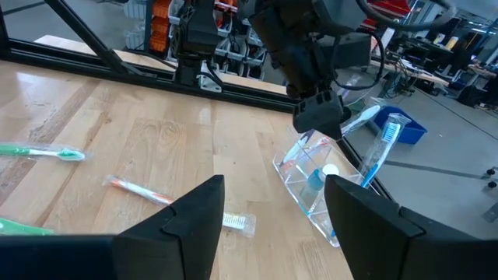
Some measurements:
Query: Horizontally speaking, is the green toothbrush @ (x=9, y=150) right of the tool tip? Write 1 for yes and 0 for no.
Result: 0
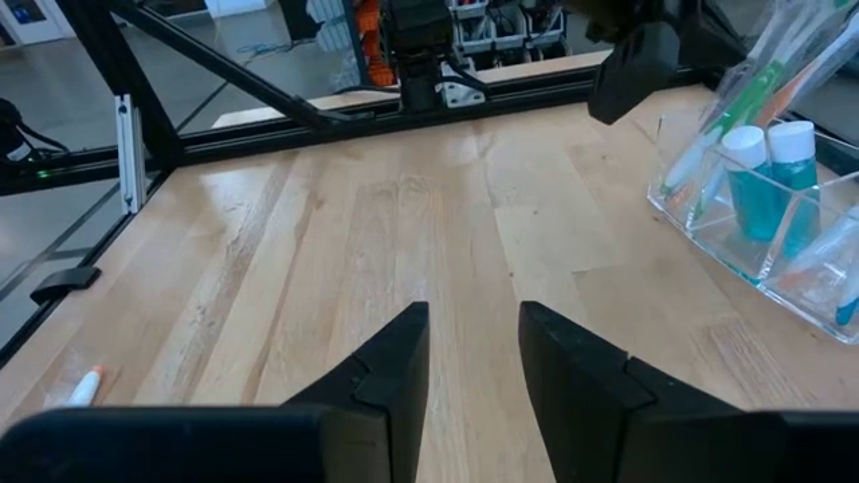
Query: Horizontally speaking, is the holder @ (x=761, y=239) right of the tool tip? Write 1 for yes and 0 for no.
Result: 1
